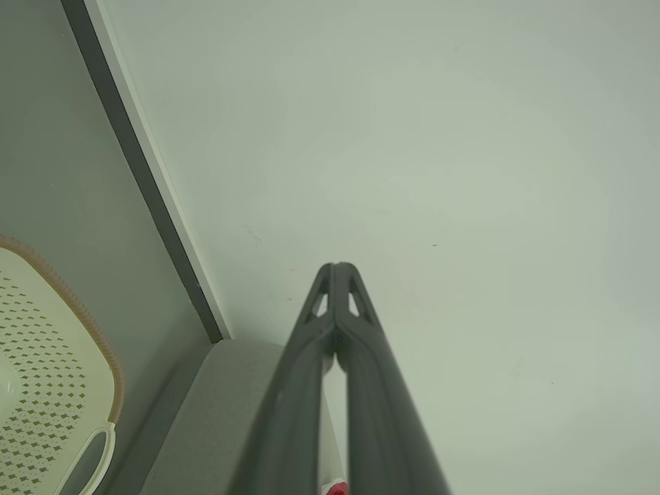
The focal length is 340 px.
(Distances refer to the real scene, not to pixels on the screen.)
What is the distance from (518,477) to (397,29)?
1.231m

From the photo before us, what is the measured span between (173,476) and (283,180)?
556 millimetres

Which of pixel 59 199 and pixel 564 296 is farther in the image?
pixel 564 296

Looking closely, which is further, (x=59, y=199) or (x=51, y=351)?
(x=59, y=199)

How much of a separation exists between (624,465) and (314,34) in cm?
138.3

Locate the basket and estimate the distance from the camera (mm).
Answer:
(64, 386), 431 mm

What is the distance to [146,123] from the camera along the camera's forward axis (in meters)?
0.635

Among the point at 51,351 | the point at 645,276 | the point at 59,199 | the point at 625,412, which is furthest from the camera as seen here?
the point at 625,412

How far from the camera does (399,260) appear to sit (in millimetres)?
726

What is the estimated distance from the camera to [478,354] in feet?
2.662

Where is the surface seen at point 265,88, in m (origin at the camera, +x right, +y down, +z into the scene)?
(-0.111, -0.275, 0.588)

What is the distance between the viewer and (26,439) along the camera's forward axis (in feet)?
1.317

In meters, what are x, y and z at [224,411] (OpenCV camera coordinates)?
(-0.203, 0.318, 0.630)

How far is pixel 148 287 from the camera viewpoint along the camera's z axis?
0.733m

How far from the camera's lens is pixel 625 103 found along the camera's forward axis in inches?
21.12

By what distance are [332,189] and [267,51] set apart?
25.7 centimetres

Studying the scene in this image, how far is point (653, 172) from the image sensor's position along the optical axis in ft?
1.900

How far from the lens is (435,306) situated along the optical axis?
77.3cm
